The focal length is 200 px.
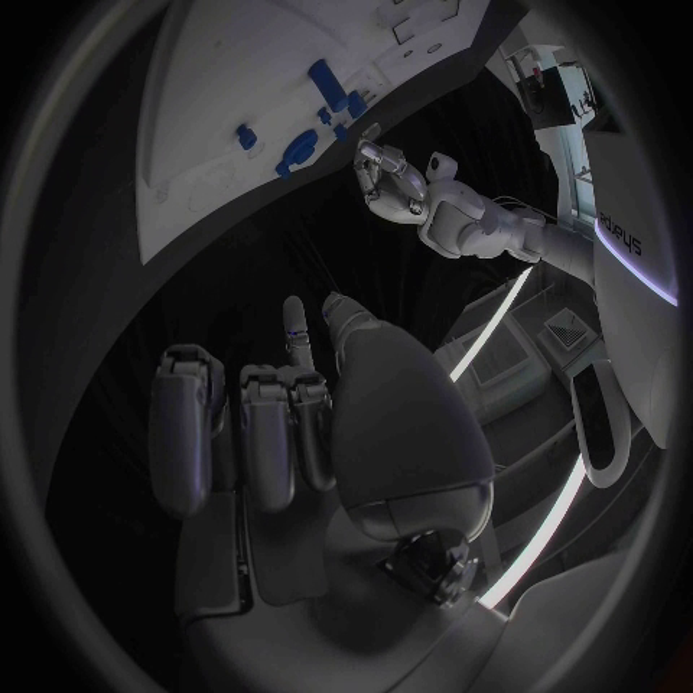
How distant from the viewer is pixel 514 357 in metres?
1.691

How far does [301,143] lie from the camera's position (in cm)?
21.6

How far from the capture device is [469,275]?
3.566 feet

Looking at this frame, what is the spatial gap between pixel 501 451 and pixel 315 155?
2.485 m

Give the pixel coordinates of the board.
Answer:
[218,87]

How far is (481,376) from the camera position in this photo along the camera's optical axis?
1820mm

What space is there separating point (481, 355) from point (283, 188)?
91.08 inches

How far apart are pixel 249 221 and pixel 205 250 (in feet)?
0.384

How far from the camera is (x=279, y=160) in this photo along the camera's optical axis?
0.239m

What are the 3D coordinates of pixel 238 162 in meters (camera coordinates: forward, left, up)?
(0.162, 0.116, 0.166)

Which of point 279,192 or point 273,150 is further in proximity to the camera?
point 279,192

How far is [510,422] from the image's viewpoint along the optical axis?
5.362 ft

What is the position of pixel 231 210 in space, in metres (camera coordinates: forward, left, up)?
(0.258, 0.182, 0.179)

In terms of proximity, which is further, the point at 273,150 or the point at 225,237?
the point at 225,237

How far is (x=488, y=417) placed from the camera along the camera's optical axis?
1.729 meters

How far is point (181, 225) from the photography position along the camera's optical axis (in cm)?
16.1

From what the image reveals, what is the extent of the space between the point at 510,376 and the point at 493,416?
0.411 meters
